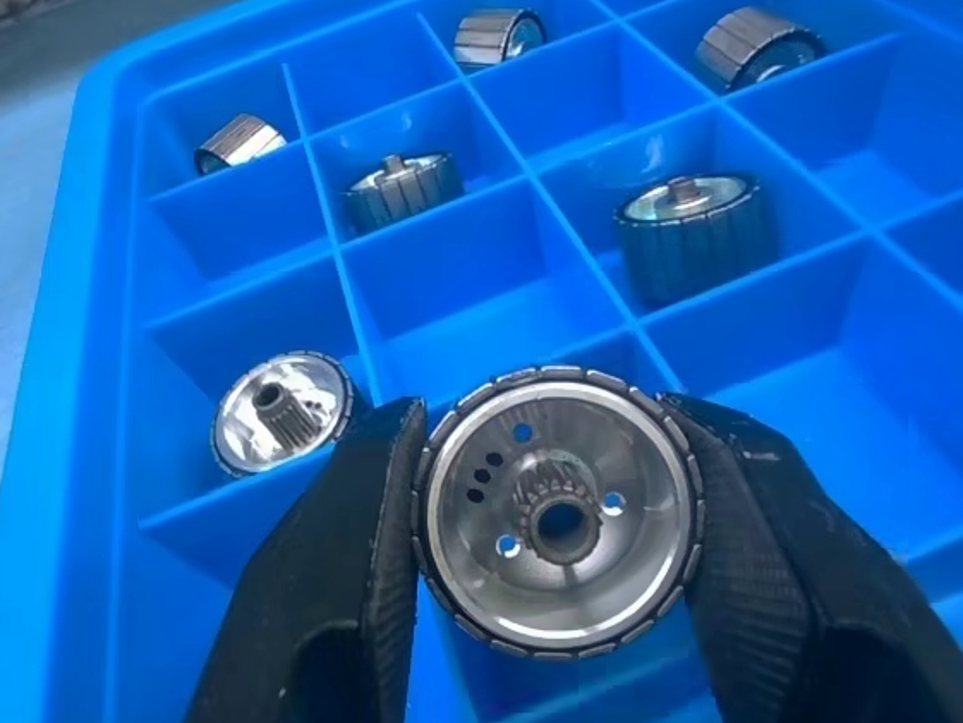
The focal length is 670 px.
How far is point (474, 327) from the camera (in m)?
0.181
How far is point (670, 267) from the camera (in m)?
0.157
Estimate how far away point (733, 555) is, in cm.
7.7
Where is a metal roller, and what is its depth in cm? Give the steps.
Position in the image: (558, 510)
Opposite edges: (558, 366), (558, 658)
Span in the image = 658 − 366 = 292 px
Actual span ≈ 3.9 cm
Depth = focal length × actual span ÷ span in the image = 670 × 3.9 ÷ 292 = 8.9 cm
